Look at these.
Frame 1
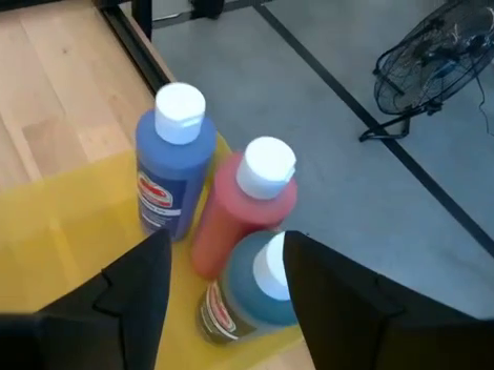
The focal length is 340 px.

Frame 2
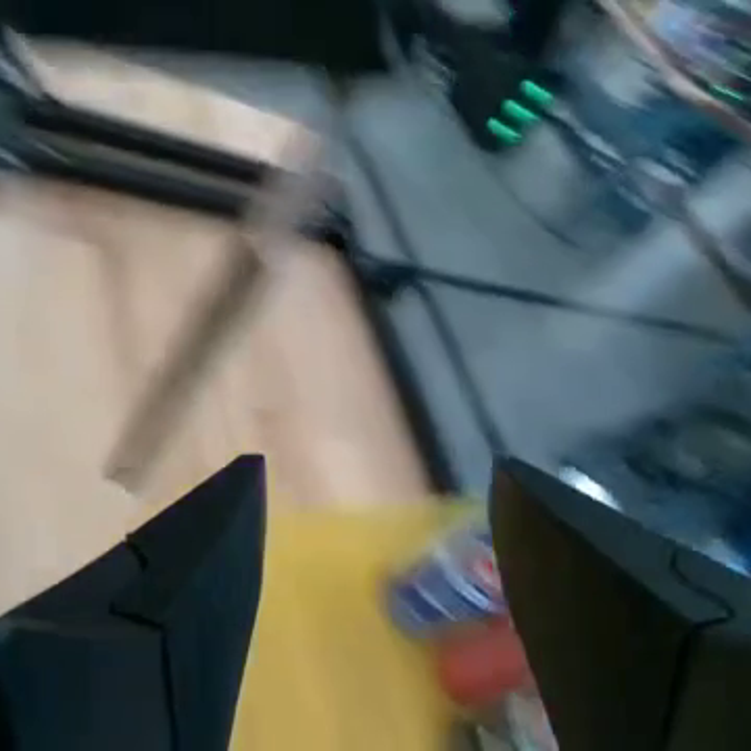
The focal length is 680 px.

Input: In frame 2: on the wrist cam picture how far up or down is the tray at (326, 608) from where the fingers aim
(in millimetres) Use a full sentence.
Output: In the end effector frame, the vertical misalignment between the approach axis and the tray at (326, 608) is 235 mm down.
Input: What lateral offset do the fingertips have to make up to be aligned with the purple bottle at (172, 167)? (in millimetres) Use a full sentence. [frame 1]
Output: For the fingers to line up with the purple bottle at (172, 167), the hand should shift 26 mm left.
